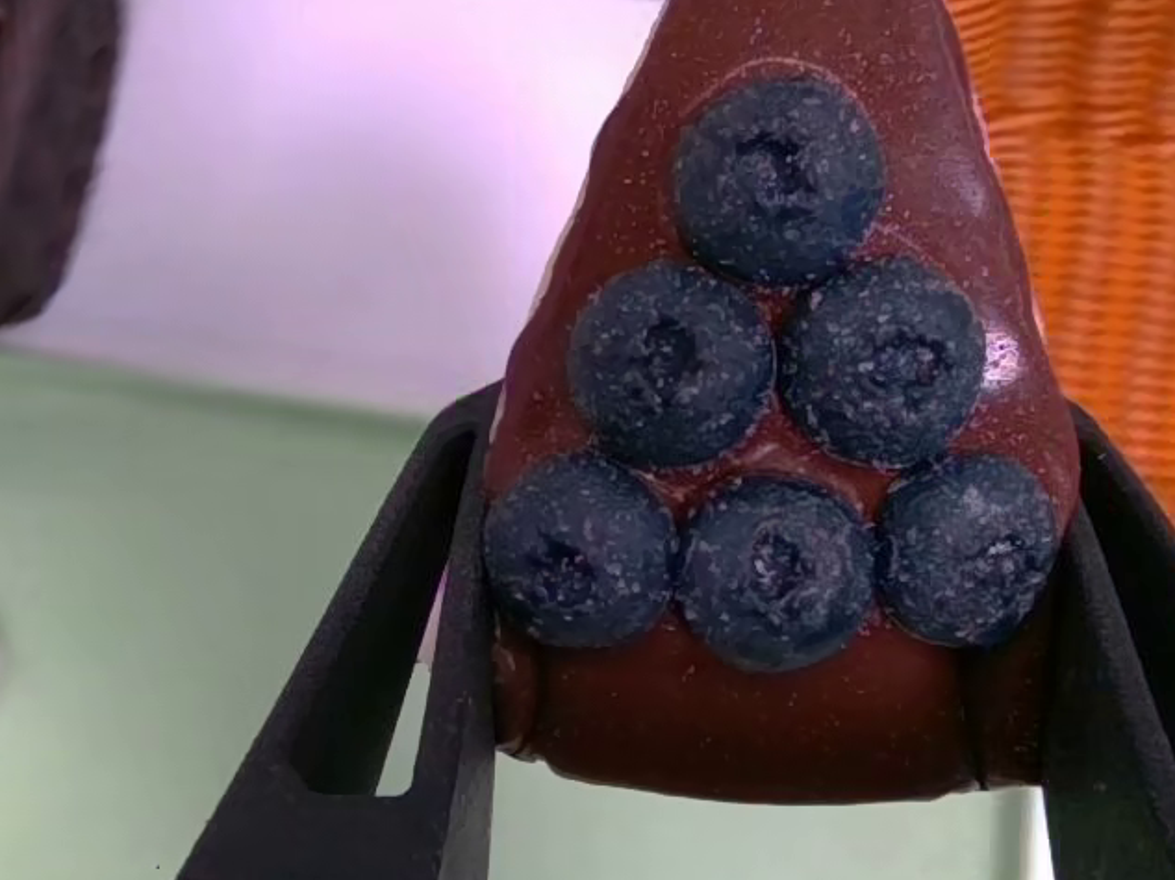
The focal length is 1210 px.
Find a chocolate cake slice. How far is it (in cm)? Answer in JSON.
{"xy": [786, 456], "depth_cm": 10.3}
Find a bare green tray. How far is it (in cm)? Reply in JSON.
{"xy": [102, 512], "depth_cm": 35.9}
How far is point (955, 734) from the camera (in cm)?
11.0
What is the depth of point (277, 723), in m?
0.091
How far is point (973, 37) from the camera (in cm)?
36.5
